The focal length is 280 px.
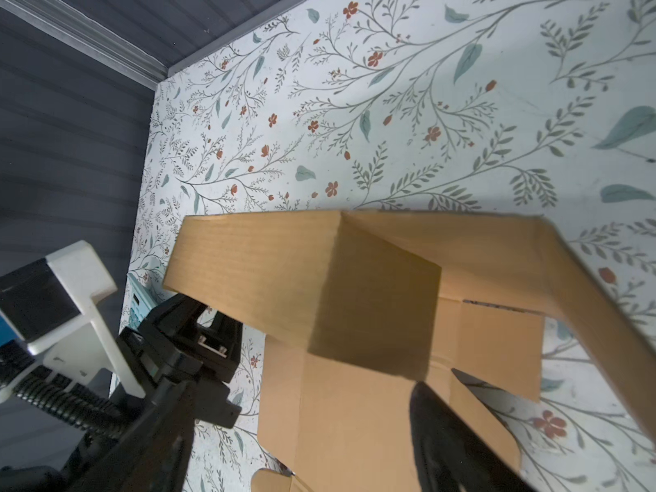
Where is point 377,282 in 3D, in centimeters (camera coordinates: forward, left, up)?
(10.4, -1.8, -1.2)

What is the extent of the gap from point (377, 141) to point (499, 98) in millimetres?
100

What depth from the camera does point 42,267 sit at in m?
0.13

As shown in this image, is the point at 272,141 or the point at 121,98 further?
the point at 121,98

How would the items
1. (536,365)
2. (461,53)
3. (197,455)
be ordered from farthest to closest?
(197,455) → (461,53) → (536,365)

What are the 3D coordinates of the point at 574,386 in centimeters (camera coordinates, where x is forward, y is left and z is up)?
(19.0, -15.4, -8.2)

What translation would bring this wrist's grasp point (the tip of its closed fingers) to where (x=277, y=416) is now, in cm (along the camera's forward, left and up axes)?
(20.4, 4.9, -12.4)

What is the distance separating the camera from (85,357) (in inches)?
5.75

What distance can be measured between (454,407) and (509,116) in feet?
0.67

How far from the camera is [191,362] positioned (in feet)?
0.53

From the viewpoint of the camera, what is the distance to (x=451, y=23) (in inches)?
9.83

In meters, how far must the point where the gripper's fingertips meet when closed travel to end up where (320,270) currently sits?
0.04

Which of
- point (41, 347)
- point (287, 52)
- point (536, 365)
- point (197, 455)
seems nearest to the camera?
point (41, 347)

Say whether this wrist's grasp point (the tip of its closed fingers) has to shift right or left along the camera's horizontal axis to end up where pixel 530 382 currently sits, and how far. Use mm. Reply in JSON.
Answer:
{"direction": "right", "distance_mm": 119}

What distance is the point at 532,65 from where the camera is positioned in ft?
0.71

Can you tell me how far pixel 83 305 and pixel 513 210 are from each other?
28.4 cm

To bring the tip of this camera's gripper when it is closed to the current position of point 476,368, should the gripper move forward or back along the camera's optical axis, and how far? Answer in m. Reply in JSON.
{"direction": "forward", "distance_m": 0.089}

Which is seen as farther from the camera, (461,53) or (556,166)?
(461,53)

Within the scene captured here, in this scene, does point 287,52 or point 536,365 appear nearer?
point 536,365

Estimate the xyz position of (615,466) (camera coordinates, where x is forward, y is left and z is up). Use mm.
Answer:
(178, -165, -119)

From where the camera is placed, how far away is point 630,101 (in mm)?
188

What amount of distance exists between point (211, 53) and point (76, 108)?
0.30m

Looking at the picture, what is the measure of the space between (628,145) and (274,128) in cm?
32.2

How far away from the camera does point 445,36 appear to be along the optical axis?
0.825 ft

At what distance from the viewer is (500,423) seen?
19.2cm

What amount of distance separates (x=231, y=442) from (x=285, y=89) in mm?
434

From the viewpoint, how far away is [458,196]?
235mm
